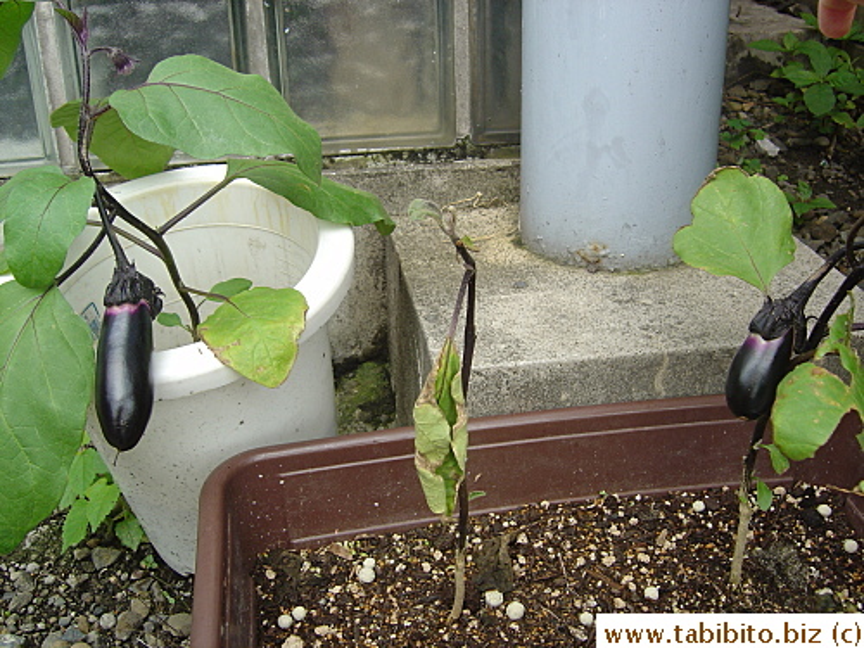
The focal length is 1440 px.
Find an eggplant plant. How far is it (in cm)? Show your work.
Position in the image: (450, 406)
Edges: (450, 206), (453, 621)
Size in the image = √((453 − 450)² + (621 − 206)²) = 415 px
Physical size ≈ 28.6 cm
Depth = focal length × physical size / size in the image = 1440 × 28.6 / 415 = 99.2 cm
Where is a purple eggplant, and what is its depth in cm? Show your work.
Position in the image: (127, 358)
Edges: (120, 450), (132, 265)
Size in the image = √((132 − 120)² + (450 − 265)²) = 185 px
Physical size ≈ 14.3 cm
Depth = focal length × physical size / size in the image = 1440 × 14.3 / 185 = 111.3 cm
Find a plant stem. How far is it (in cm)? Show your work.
Position in the image: (465, 381)
Edges: (455, 619), (462, 242)
Size in the image = √((462 − 455)² + (619 − 242)²) = 377 px
Physical size ≈ 25.8 cm
Depth = focal length × physical size / size in the image = 1440 × 25.8 / 377 = 98.5 cm
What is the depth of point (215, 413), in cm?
122.7
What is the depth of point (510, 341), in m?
1.338
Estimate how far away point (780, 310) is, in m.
1.024
